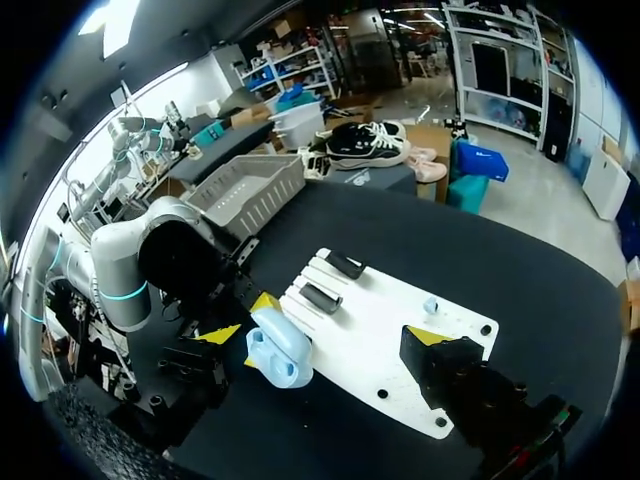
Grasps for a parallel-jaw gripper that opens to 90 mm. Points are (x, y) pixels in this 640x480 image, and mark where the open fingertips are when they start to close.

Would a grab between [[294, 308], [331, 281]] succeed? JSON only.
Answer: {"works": true}

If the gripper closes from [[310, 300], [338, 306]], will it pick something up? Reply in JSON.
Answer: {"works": false, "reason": "too_narrow"}

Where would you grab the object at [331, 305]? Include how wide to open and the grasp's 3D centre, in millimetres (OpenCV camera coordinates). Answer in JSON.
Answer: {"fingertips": [[314, 315], [332, 291]], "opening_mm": 43, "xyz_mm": [-1, 71, 282]}

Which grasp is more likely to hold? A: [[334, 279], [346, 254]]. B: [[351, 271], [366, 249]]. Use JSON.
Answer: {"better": "A", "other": "finger_hits_object"}

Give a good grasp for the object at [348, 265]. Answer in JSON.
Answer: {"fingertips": [[338, 281], [355, 259]]}

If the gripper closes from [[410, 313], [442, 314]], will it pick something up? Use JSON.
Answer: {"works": true}

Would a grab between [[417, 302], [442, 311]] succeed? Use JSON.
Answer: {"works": true}

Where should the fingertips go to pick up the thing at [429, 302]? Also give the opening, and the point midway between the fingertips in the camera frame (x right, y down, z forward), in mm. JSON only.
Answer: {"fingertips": [[413, 307], [441, 317]], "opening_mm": 37, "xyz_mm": [126, 75, 228]}

